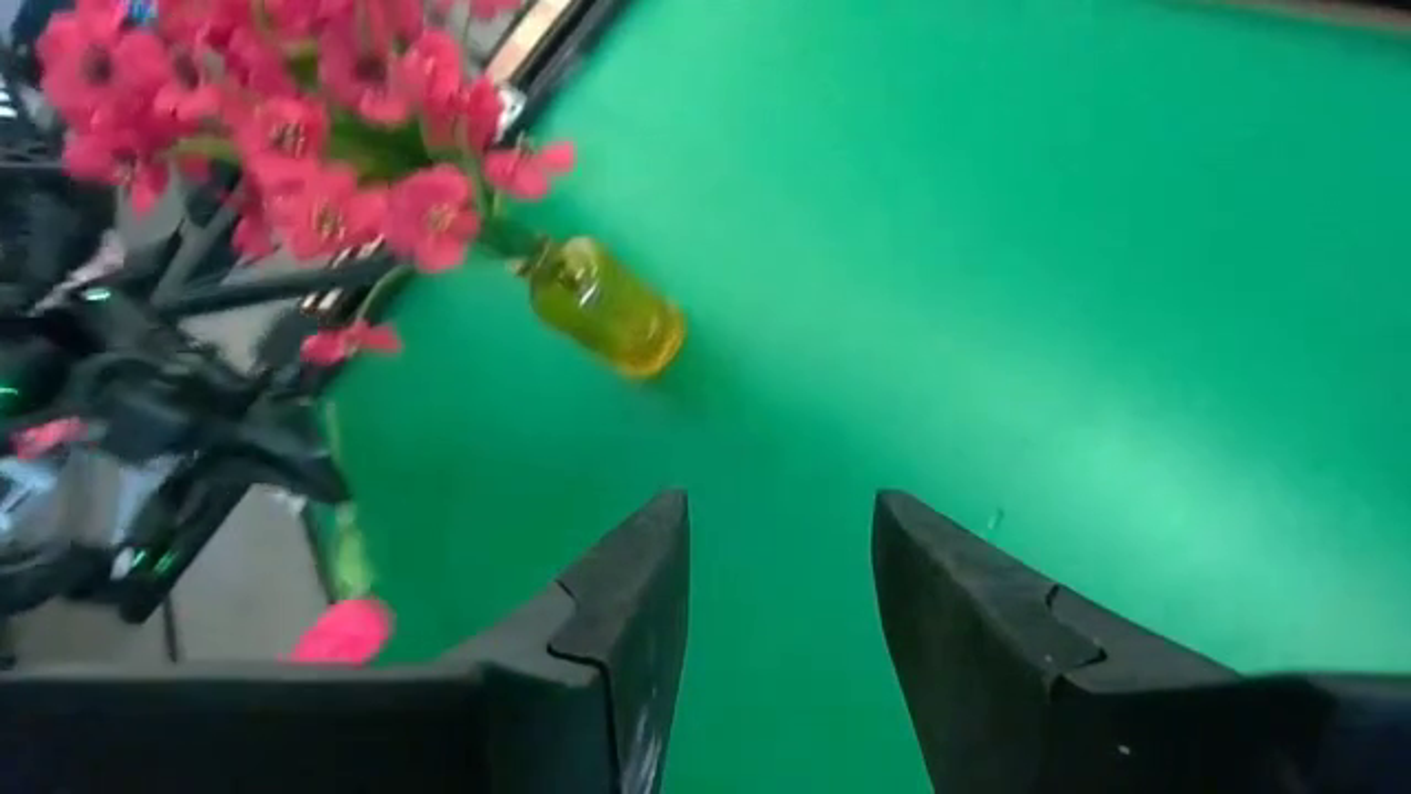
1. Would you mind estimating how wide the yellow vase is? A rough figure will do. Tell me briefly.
Best guess: 0.06 meters.
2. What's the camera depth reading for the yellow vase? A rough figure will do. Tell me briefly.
It's roughly 0.45 meters from the lens.
